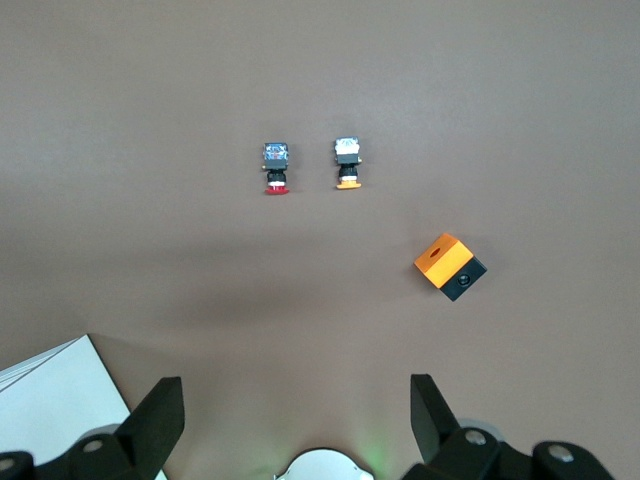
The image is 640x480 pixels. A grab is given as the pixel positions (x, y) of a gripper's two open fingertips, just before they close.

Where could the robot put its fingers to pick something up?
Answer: [[427, 283], [478, 255]]

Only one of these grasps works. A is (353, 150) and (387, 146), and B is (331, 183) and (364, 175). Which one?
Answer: B

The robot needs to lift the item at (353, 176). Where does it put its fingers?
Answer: [[331, 165], [365, 161]]

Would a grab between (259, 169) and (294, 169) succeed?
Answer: Yes

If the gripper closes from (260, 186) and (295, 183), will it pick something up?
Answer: Yes

